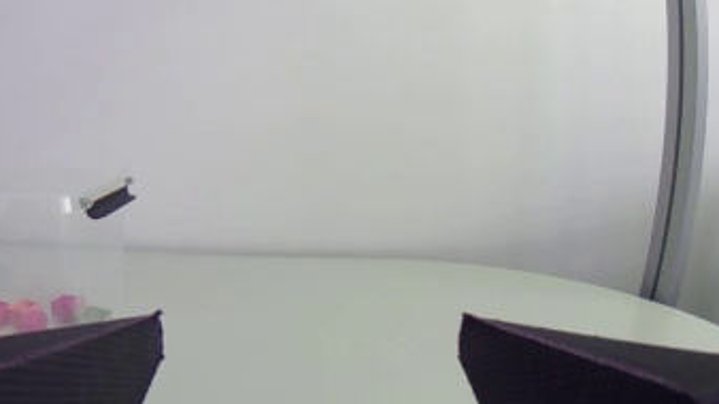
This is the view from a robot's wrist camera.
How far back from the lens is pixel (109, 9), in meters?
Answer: 0.697 m
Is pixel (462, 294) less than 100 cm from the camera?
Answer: yes
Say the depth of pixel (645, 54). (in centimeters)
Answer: 81.2 cm
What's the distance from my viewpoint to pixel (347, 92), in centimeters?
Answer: 77.2 cm
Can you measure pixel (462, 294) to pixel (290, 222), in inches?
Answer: 12.3 in
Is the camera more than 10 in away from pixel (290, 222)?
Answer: yes
